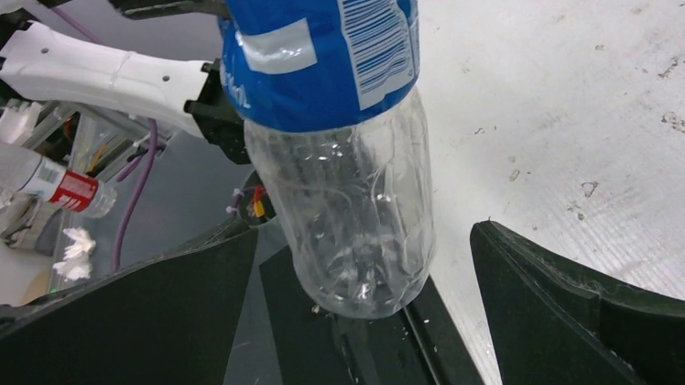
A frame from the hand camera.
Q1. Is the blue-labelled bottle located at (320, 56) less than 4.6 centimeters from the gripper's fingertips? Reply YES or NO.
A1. NO

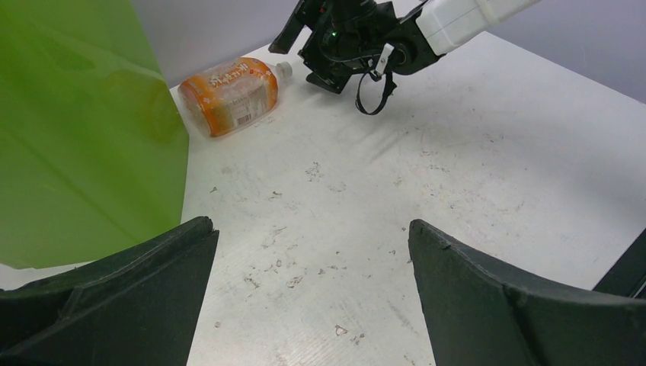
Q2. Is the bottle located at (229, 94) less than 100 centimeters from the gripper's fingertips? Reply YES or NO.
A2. YES

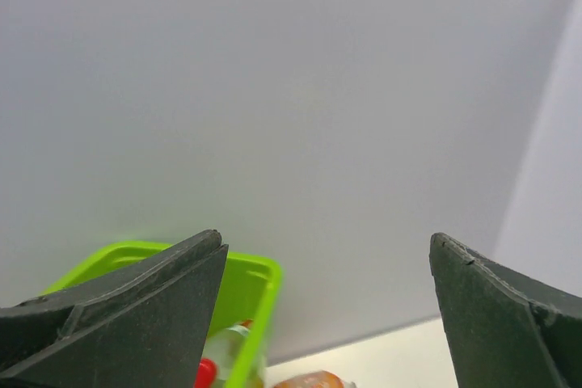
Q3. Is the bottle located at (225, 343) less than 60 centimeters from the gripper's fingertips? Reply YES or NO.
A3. YES

